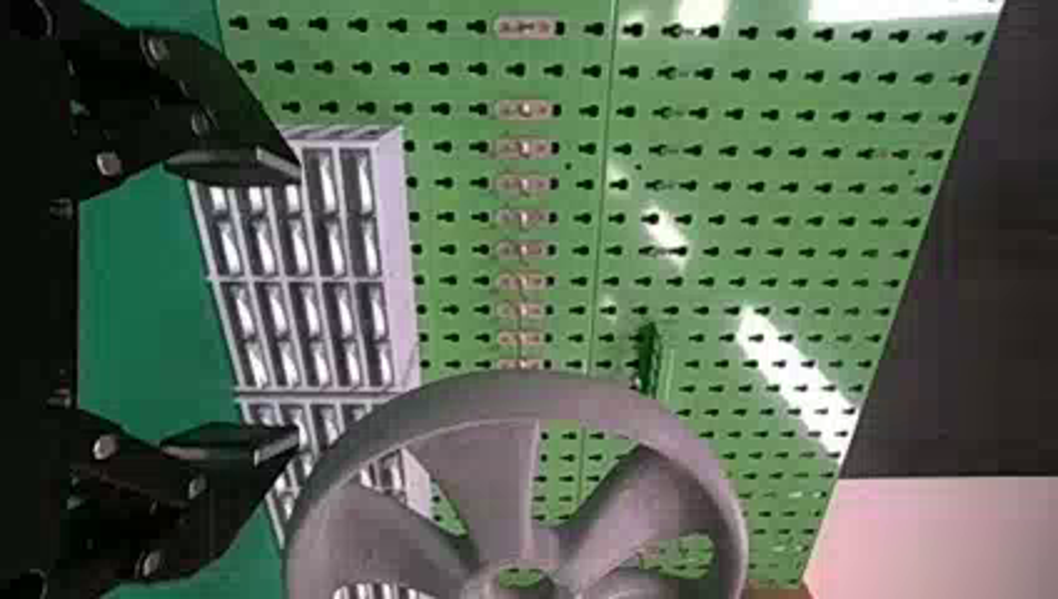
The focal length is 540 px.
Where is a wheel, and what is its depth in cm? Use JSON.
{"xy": [467, 420], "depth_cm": 27.2}
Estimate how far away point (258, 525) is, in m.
0.783
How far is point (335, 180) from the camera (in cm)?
60.4
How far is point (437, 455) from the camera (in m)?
0.312
